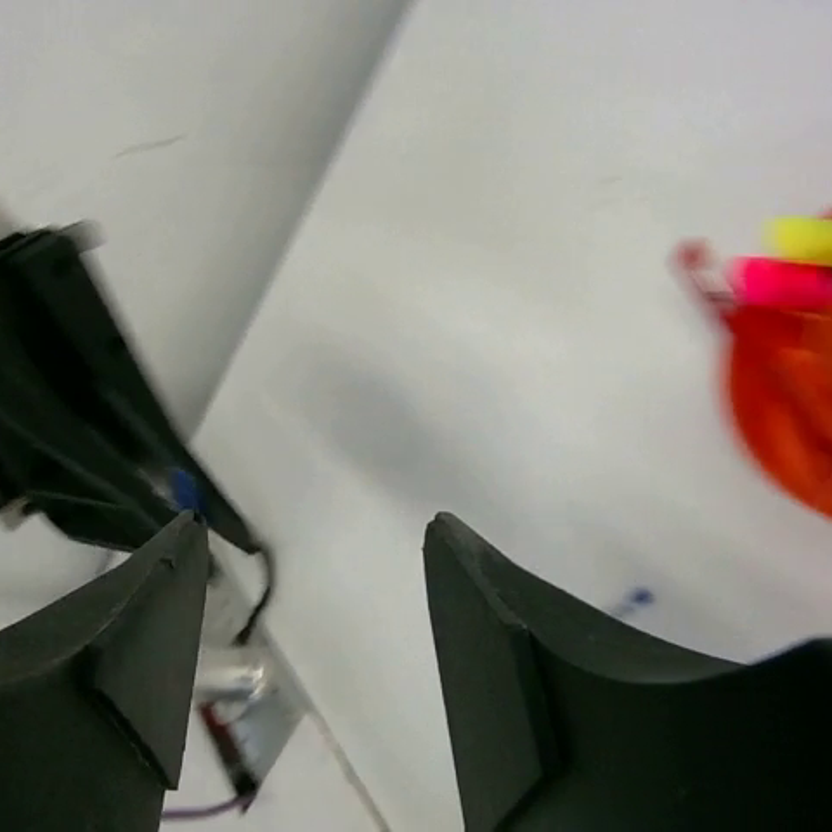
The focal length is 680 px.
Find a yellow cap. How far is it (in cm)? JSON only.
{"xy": [799, 241], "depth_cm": 29.6}
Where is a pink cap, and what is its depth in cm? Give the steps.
Pixel: (761, 281)
Endpoints: (782, 305), (785, 261)
Size in the image = sqrt((785 - 782)^2 + (305 - 261)^2) = 44 px
Physical size ≈ 1.9 cm
Depth = focal length * physical size / size in the image = 680 * 1.9 / 44 = 29.4 cm
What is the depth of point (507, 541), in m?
0.476
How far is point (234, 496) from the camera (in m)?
0.731
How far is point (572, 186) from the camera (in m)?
0.501
